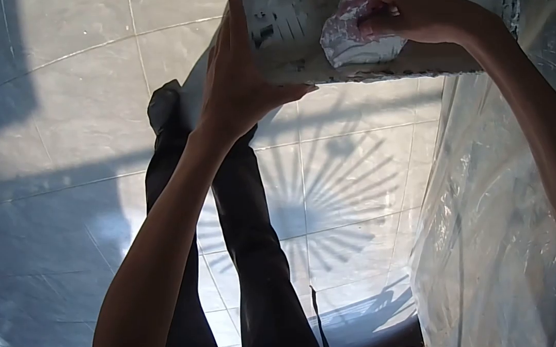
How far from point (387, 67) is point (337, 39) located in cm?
7.5

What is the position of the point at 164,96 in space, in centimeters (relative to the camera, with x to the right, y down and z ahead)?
(-31.1, -20.7, 80.4)

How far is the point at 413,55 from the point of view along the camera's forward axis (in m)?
0.34

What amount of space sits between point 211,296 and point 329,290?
0.56 metres

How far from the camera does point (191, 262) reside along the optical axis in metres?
0.60

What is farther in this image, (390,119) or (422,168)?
(422,168)

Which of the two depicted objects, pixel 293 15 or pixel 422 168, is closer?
pixel 293 15

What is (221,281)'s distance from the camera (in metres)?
1.27

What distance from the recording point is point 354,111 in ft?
3.08

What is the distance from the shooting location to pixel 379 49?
12.83 inches

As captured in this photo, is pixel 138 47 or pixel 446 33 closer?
pixel 446 33

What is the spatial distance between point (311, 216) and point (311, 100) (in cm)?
45.5

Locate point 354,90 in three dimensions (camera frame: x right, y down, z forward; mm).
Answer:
(226, -246, 899)

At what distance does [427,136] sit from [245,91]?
3.068 ft

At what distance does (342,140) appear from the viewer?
0.99 meters

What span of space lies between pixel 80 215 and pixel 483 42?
1221 millimetres

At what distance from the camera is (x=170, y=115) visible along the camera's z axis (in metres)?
0.81

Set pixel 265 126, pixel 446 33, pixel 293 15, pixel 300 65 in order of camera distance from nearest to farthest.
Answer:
1. pixel 446 33
2. pixel 293 15
3. pixel 300 65
4. pixel 265 126

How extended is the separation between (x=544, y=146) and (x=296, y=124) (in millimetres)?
769

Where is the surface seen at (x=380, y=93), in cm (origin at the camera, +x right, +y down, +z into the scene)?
(31.1, -24.5, 90.8)

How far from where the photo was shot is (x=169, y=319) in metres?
0.26

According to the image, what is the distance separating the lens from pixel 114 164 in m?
0.90

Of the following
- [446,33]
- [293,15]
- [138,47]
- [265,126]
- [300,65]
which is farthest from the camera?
[265,126]
